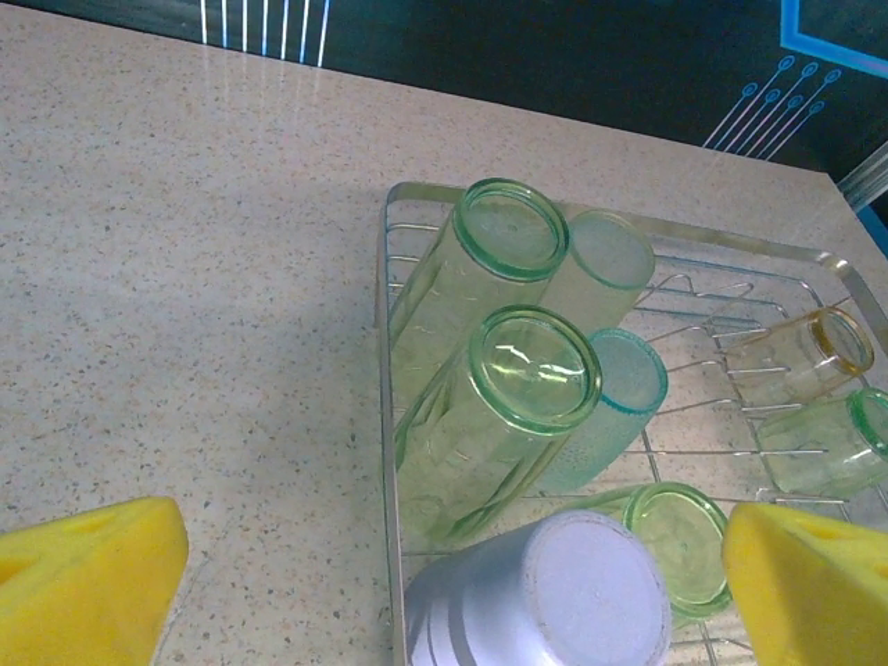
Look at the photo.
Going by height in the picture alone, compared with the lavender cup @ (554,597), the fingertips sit higher.
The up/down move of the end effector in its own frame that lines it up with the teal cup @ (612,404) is 8.7 cm down.
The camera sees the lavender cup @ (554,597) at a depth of 18.2 cm.
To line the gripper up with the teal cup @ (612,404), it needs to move 8.3 cm to the right.
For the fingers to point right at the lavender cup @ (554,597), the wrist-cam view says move down.
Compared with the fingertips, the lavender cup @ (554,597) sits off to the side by 3.5 cm to the right.
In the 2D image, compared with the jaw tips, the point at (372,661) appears lower.
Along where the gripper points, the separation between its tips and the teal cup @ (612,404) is 16.6 cm.
